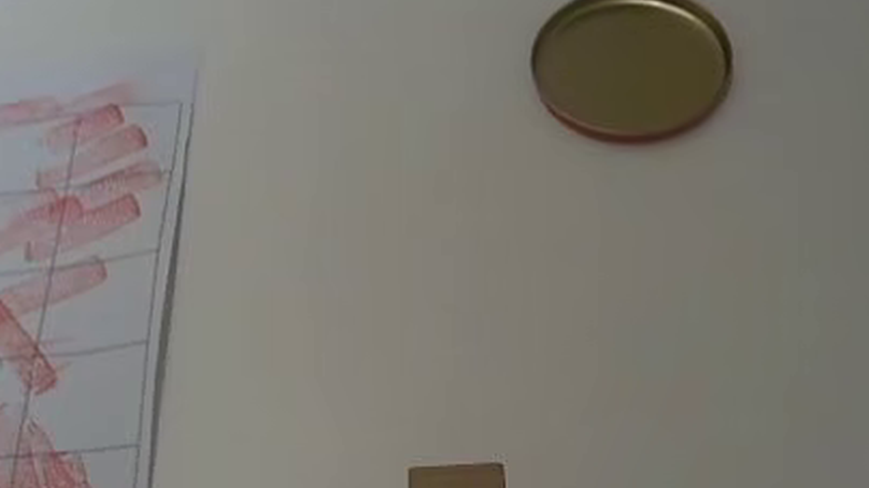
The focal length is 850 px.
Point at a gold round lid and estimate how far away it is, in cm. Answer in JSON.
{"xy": [633, 61], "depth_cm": 28.4}
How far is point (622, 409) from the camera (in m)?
0.24
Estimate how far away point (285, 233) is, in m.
0.27
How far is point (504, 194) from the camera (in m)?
0.27
